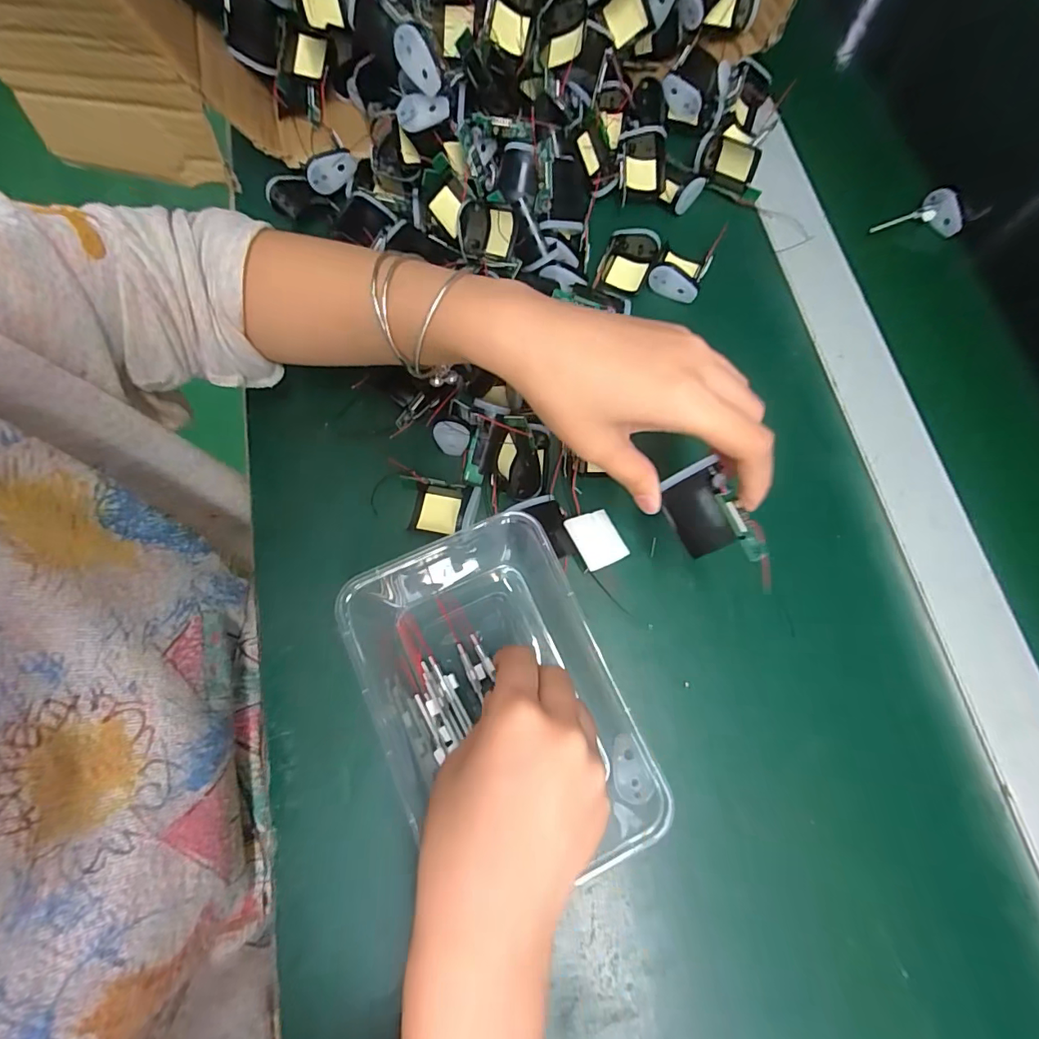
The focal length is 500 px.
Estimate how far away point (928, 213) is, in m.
0.369
